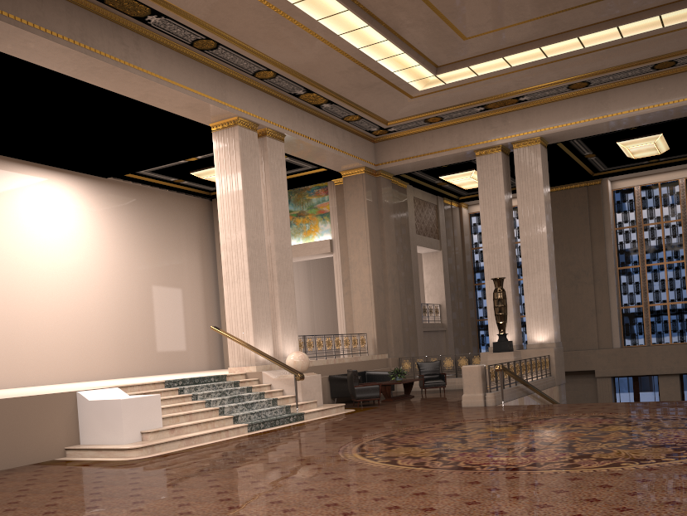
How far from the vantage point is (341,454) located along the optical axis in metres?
8.91

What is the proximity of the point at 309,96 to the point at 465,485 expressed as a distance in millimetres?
12797

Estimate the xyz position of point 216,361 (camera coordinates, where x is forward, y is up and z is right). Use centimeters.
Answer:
(2288, -326, -402)

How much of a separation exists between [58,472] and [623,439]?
7.01 metres

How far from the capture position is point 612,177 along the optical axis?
81.2 ft

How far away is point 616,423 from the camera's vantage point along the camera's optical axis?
9976mm

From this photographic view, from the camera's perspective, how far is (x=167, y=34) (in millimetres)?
13857

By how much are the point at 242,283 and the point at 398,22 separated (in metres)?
5.99

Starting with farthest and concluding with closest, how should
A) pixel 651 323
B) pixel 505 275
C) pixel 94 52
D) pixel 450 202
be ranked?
pixel 450 202, pixel 651 323, pixel 505 275, pixel 94 52

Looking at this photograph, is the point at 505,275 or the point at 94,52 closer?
the point at 94,52

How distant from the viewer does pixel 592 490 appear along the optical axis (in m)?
5.76

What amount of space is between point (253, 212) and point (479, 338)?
13.8 meters

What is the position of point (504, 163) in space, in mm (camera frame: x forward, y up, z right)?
(19850, 2479, 4260)

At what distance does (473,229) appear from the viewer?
27651 millimetres

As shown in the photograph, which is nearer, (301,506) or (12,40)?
(301,506)

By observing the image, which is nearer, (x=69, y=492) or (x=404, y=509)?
(x=404, y=509)

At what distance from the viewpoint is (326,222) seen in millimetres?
22267

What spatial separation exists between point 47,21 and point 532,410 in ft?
33.0

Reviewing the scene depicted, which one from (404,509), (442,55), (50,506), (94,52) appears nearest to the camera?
(404,509)

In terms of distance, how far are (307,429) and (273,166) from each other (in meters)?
6.95

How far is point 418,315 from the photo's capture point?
75.4ft

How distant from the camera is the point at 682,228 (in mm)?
24142

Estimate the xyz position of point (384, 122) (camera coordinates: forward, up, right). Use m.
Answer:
(20.08, 3.57, 1.08)
